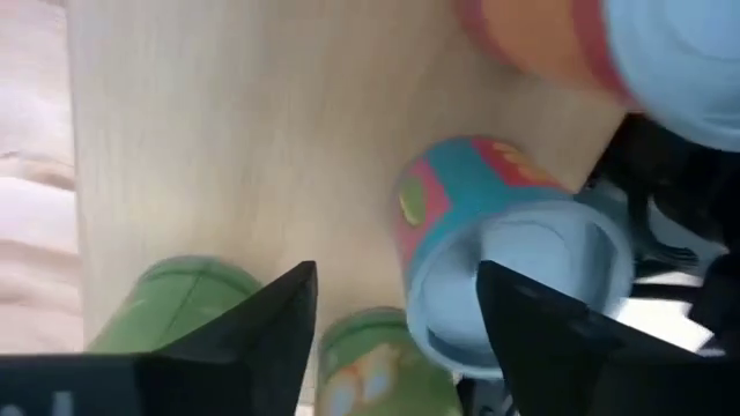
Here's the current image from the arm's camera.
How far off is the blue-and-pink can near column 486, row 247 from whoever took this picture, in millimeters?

113

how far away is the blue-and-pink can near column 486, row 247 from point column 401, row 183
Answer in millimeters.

49

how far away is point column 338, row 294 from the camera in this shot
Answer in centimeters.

18.1

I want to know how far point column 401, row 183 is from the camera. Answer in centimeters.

15.1

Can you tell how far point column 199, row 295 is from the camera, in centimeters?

14.6

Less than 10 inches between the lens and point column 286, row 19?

yes

